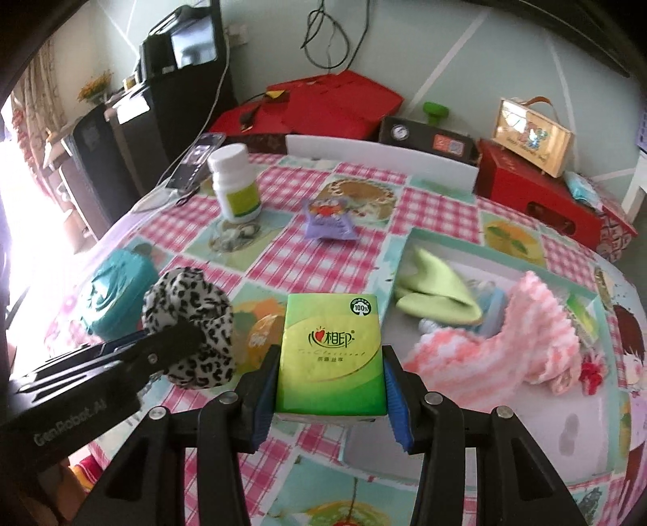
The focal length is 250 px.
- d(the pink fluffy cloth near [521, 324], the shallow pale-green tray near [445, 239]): 5 inches
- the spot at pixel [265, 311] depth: 9 inches
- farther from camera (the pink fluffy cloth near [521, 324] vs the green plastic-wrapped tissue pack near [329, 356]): The pink fluffy cloth
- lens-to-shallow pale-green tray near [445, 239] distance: 10 inches
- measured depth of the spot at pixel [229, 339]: 5 inches
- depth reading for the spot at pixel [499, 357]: 5 inches
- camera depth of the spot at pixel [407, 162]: 16 inches
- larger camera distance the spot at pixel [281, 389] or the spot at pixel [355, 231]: The spot at pixel [355, 231]
